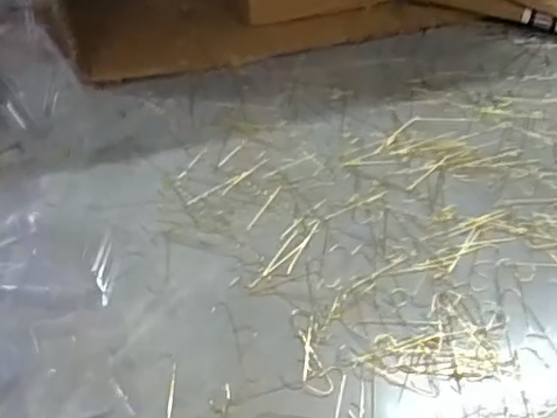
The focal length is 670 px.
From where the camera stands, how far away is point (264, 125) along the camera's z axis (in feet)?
1.886

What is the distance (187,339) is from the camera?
16.46 inches

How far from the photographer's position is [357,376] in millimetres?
397

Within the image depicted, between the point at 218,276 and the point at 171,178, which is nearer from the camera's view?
the point at 218,276

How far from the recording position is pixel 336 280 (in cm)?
45.2

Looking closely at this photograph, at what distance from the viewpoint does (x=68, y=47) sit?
0.586 m

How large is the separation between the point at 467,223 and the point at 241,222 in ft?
0.540

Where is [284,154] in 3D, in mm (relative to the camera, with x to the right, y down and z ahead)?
(4, -40, 545)

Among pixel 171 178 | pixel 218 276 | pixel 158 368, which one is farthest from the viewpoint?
pixel 171 178

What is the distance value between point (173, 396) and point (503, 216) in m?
0.276

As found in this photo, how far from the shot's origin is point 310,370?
401 mm

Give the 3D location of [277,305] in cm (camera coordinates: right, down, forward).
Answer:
(-0.1, 6.5, 43.8)

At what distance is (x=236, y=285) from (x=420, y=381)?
0.449 ft

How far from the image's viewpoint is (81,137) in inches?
22.36

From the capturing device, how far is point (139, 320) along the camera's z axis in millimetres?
429

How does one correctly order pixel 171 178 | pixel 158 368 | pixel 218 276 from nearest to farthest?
pixel 158 368 → pixel 218 276 → pixel 171 178

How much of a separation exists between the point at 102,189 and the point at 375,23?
12.61 inches

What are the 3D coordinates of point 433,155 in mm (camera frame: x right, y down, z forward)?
(122, -39, 547)

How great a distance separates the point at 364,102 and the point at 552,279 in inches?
8.90

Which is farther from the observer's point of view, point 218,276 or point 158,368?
point 218,276

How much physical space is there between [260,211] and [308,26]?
0.255 meters

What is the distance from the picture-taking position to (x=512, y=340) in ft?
1.377
